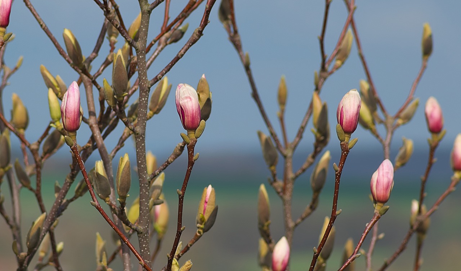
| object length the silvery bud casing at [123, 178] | 1.5 inches |
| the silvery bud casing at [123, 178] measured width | 0.5 inches |
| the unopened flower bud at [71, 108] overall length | 1.5 inches |
